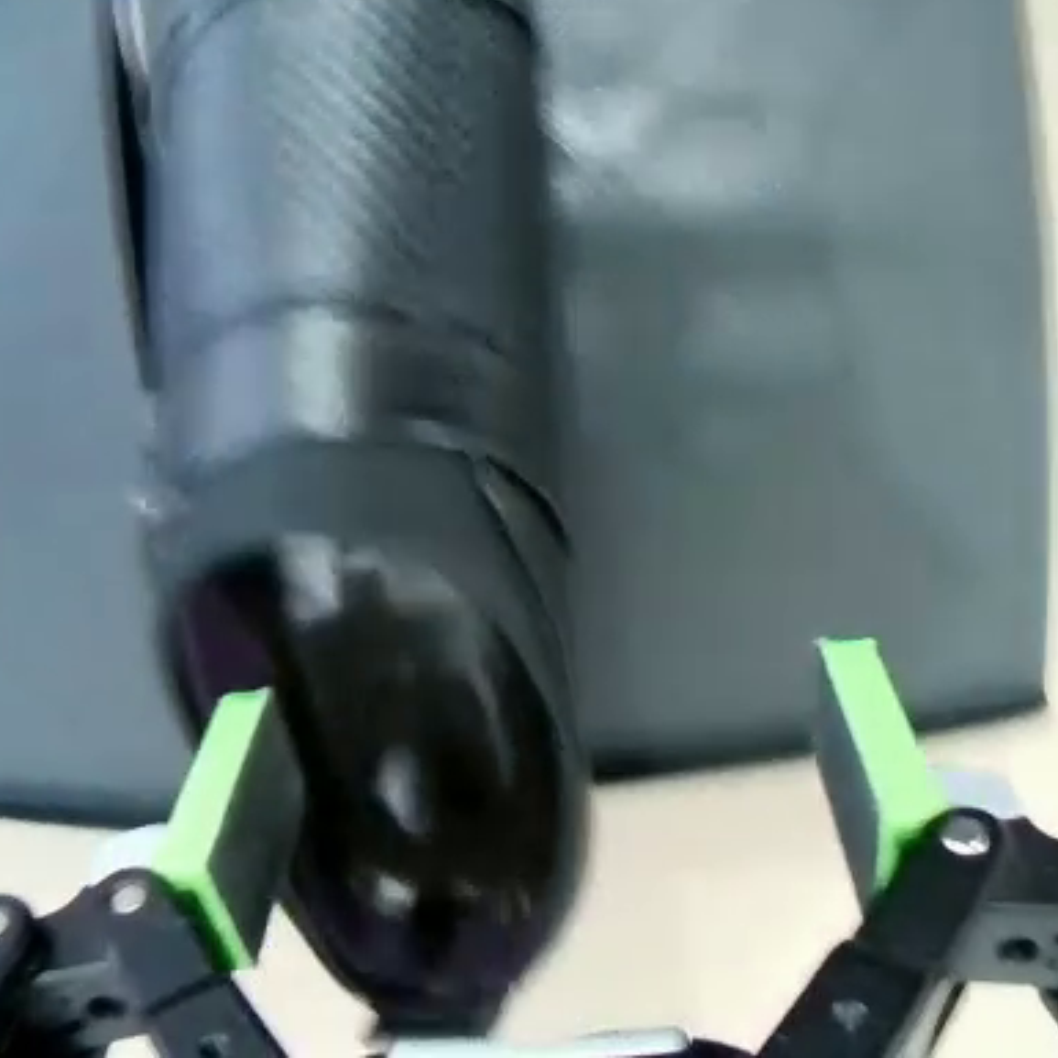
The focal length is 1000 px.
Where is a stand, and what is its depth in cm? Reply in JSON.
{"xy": [806, 262], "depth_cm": 22.0}
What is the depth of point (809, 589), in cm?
23.8
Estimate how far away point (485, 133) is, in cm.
17.1
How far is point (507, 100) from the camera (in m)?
0.176
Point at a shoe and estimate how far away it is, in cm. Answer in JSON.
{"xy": [353, 234], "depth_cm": 15.5}
